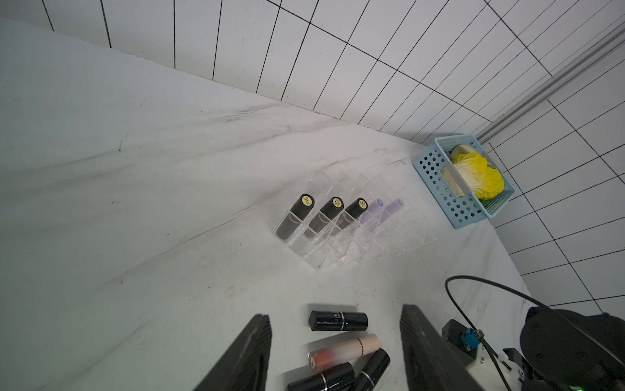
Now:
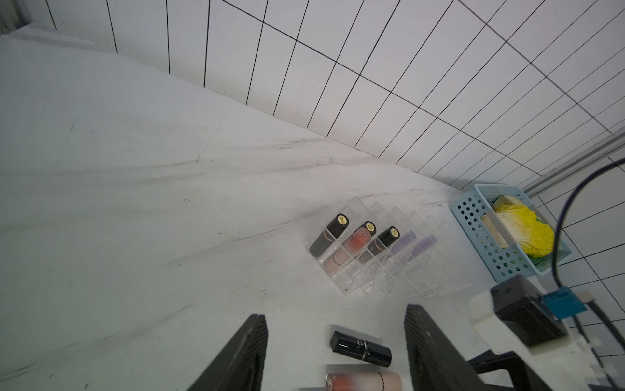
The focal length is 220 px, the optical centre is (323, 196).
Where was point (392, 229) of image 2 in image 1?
[359, 200]
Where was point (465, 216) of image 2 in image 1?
[426, 171]
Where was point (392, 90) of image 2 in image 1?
[348, 40]
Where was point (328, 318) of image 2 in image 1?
[304, 298]
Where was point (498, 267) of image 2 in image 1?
[456, 215]
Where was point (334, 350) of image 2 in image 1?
[313, 329]
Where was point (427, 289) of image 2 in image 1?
[395, 248]
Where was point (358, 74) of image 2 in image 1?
[308, 22]
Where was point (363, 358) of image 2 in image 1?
[342, 328]
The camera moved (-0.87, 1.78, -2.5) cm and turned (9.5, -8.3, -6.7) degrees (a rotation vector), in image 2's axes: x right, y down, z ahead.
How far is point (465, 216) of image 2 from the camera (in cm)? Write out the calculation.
Match in image 1: (426, 171)
Lens distortion: small
Corrected for the turn = (426, 171) rotated by (-9.5, 8.3, 6.7) degrees = (468, 222)
Parallax in y = 222 - 216 = 6 px, too small to triangulate
Depth: about 52.5 cm
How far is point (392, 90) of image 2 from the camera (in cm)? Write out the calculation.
Match in image 1: (348, 40)
Lens distortion: small, but non-square pixels can throw off triangulation
Depth: about 44.7 cm
